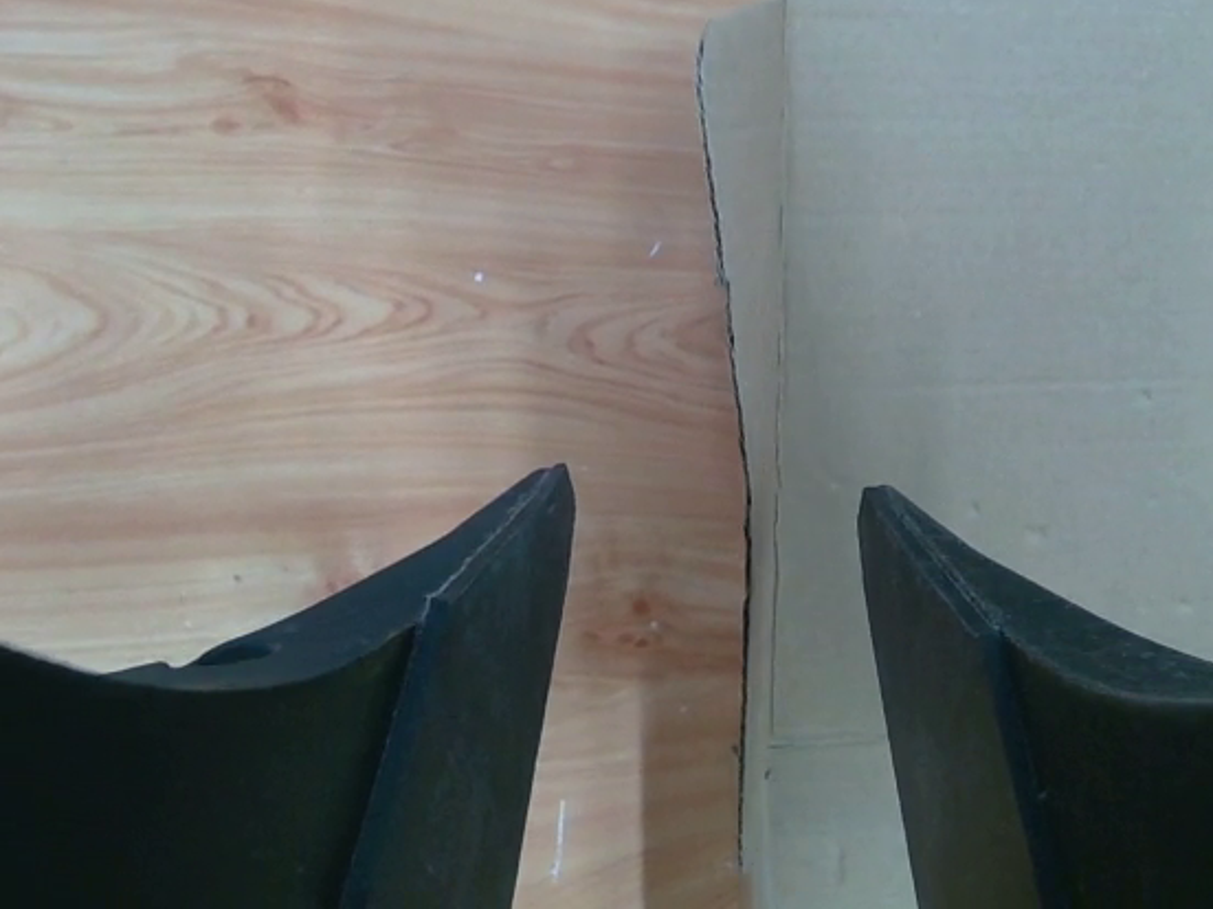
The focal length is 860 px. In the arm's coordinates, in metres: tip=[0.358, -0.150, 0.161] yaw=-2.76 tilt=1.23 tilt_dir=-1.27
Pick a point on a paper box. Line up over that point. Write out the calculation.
Paper box: pixel (1058, 124)
Spot straight below the gripper: (623, 589)
Offset right in the image ~ 0.067 m
Offset up in the image ~ 0.080 m
Image right, in the arm's axes = (cos(yaw), sin(yaw)) = (cos(-2.76), sin(-2.76)) = (-0.928, -0.372)
Image up, in the arm's axes = (-sin(yaw), cos(yaw)) = (0.372, -0.928)
Move = offset right * image right + offset up * image up = 0.067 * (-0.928, -0.372) + 0.080 * (0.372, -0.928) = (-0.032, -0.099) m
Target = tip + move = (0.358, -0.150) + (-0.032, -0.099) = (0.326, -0.249) m
Distance to move = sqrt((-0.032)**2 + (-0.099)**2) = 0.104 m
Lined up to begin with (within 0.02 m)? 0.104 >= 0.02, so no
